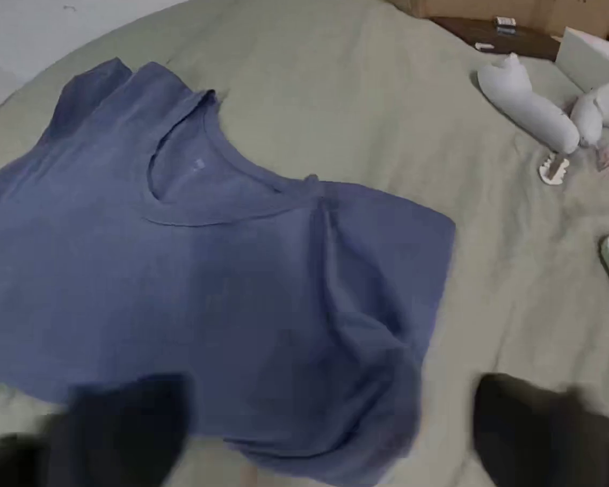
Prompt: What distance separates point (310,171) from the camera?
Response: 21.4cm.

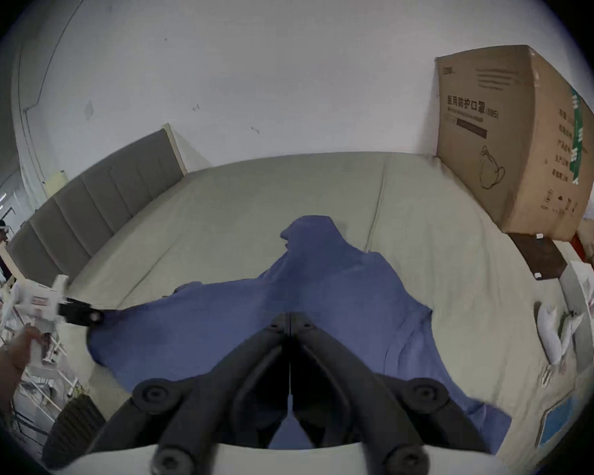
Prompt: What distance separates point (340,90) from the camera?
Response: 68.7cm.

